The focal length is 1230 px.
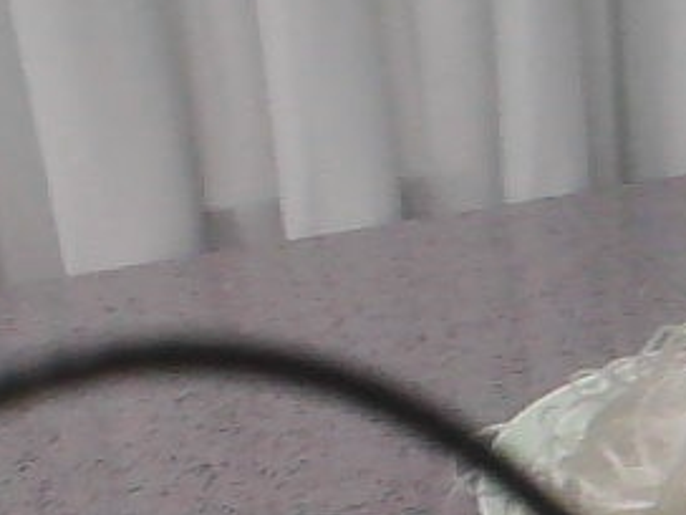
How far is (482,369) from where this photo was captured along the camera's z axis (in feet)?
1.749

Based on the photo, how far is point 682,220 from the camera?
66.9 cm

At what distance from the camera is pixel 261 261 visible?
694mm

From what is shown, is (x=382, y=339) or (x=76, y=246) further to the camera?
(x=76, y=246)

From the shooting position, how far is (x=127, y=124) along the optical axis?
27.18 inches

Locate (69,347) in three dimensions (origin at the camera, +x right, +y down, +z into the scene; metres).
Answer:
(-0.137, 0.045, 0.612)

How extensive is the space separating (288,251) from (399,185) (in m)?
0.092

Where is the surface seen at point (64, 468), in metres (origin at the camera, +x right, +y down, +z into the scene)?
(-0.114, 0.086, 0.496)

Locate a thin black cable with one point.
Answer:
[213, 367]

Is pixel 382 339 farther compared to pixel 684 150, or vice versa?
pixel 684 150

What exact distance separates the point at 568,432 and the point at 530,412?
0.018 meters

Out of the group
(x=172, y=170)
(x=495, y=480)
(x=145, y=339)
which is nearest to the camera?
(x=495, y=480)

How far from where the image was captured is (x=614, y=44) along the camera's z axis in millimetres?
746

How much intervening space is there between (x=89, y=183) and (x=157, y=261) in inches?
2.43

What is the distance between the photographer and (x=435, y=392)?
20.45 inches

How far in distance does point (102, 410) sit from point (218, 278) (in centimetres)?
15.2

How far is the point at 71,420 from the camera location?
21.03 inches

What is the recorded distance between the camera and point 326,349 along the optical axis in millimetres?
571
